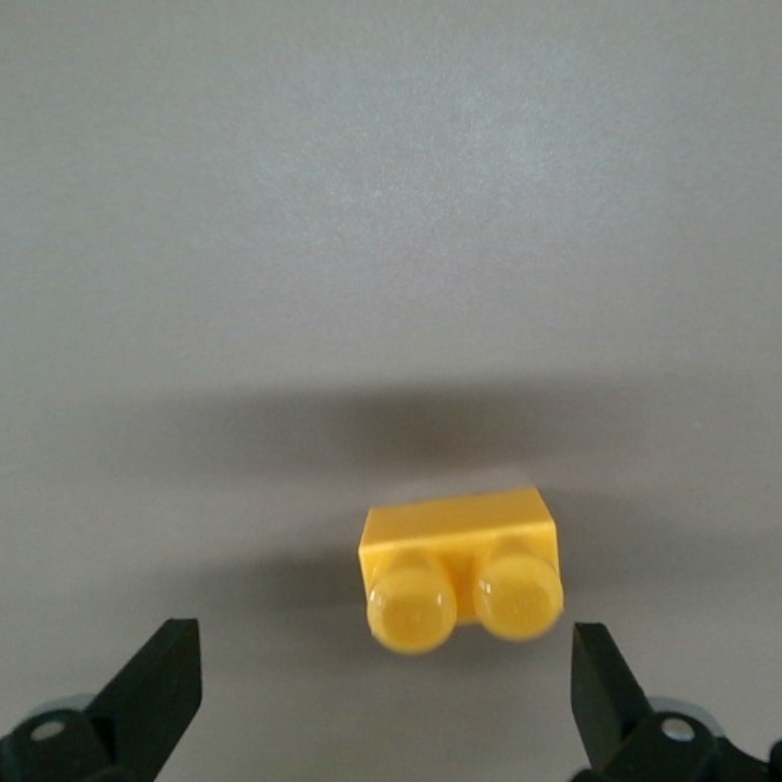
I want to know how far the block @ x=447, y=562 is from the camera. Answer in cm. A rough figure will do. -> around 20 centimetres
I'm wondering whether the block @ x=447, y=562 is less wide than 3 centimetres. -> nope
